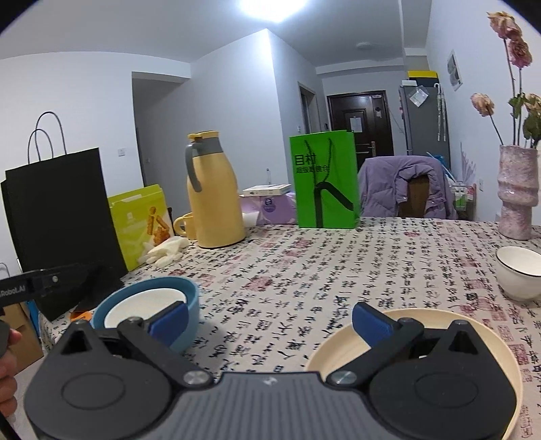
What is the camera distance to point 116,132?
2.259 m

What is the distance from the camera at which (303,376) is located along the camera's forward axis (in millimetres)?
58

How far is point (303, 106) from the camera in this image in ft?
11.850

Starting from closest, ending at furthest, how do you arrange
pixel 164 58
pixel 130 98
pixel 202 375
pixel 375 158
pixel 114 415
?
pixel 114 415
pixel 202 375
pixel 375 158
pixel 130 98
pixel 164 58

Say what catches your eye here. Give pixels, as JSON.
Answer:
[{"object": "pink vase", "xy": [517, 193]}, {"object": "cream plate", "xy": [478, 327]}]

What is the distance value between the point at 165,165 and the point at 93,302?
154.23 inches

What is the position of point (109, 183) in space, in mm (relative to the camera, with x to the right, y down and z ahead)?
(-1767, -667, 2281)

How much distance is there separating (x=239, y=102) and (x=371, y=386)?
3.431 meters

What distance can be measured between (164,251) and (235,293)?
0.309m

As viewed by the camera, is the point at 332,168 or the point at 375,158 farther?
the point at 375,158

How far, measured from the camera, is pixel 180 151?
11.731ft

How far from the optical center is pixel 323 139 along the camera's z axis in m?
0.642

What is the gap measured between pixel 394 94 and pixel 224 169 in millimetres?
4739

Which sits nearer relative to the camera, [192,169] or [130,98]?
[192,169]

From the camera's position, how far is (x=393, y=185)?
1190 millimetres

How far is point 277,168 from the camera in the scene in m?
3.011

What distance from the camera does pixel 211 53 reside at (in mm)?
2786

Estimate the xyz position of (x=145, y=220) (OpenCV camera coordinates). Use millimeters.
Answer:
(-356, -68, 651)
